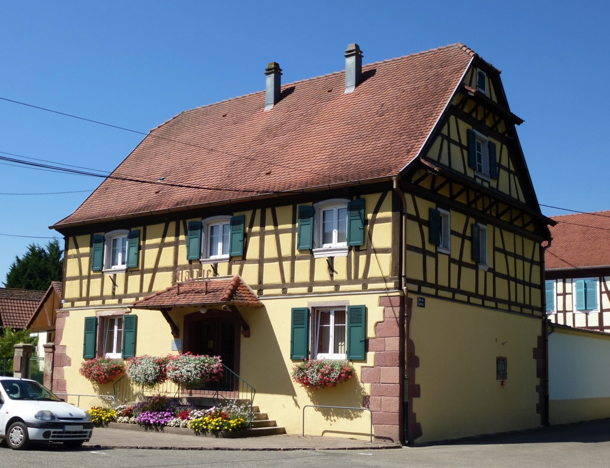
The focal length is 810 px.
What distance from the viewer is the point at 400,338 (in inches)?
701

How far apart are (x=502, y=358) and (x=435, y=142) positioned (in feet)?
20.9

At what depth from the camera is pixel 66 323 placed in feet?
81.5

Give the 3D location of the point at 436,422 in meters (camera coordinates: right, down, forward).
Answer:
(3.06, 4.38, 18.86)

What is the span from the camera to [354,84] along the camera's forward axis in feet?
78.0

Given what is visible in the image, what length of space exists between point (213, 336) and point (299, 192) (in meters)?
4.82

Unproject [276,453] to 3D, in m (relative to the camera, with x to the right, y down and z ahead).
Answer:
(-0.54, 4.20, 15.48)

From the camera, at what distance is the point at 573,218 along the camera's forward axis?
39656mm

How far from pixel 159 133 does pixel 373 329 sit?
13.6 m

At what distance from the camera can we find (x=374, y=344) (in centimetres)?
1814

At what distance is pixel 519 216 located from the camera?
23.9m

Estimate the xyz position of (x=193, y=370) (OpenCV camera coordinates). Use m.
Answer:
(-2.71, 3.32, 19.66)

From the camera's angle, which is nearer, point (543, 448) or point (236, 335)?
point (543, 448)

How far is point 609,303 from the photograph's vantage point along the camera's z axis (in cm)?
3475

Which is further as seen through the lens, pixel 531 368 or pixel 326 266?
pixel 531 368

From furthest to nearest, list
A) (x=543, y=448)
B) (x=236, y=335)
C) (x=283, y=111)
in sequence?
(x=283, y=111), (x=236, y=335), (x=543, y=448)

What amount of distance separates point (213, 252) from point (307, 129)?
173 inches

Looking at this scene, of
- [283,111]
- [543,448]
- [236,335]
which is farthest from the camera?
[283,111]

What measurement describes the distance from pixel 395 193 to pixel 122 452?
26.7 ft

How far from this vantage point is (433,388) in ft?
61.9

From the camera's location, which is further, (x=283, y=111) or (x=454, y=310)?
(x=283, y=111)

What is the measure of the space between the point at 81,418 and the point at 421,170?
30.8ft

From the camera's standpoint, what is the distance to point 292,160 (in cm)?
2153
